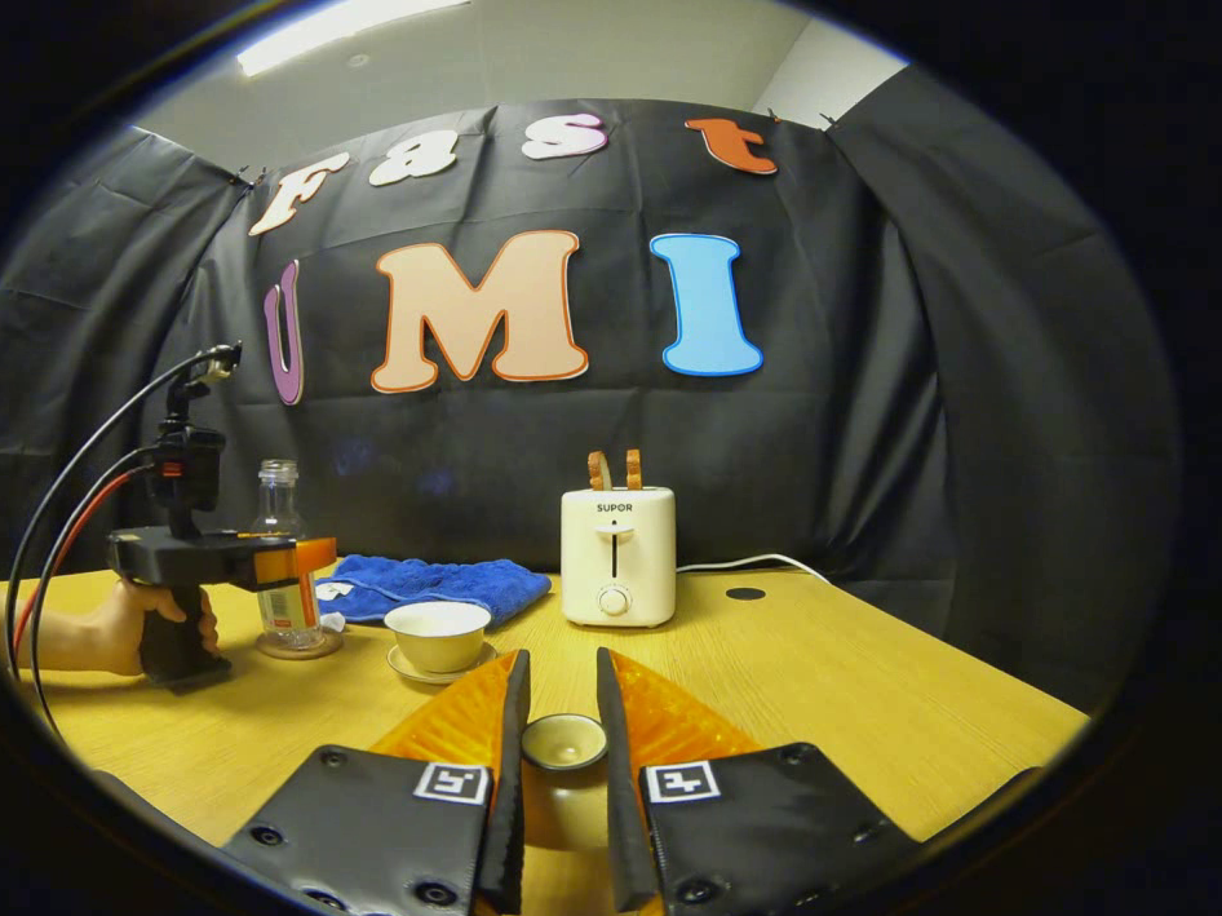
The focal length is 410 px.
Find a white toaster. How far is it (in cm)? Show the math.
Location: (615, 521)
Edges: (561, 556), (674, 556)
Apparent size = 674 - 561 = 113 px
Actual size: about 12.5 cm
Depth = focal length * actual size / apparent size = 410 * 12.5 / 113 = 45.4 cm
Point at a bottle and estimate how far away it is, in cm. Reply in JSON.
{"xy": [288, 624], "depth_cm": 29.8}
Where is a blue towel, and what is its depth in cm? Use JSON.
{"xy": [392, 583], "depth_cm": 50.2}
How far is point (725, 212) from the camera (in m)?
0.585
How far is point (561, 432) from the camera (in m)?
0.656
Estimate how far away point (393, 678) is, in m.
0.292
